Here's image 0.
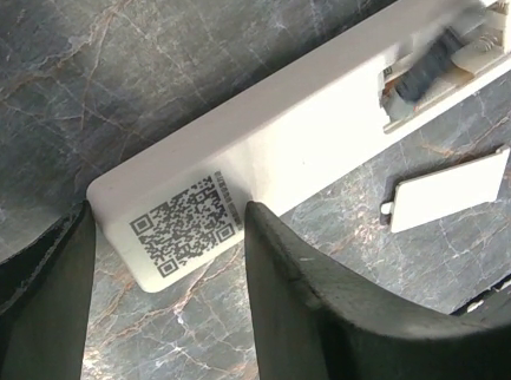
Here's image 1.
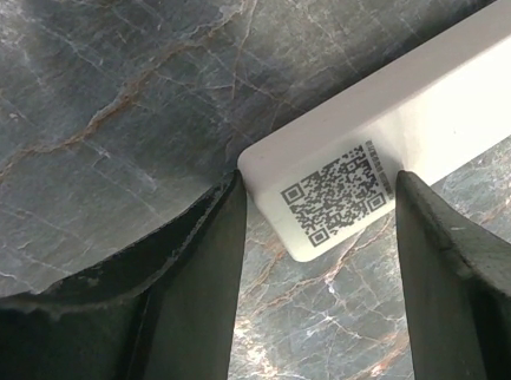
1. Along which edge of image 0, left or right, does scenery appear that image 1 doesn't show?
right
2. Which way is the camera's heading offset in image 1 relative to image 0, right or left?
left
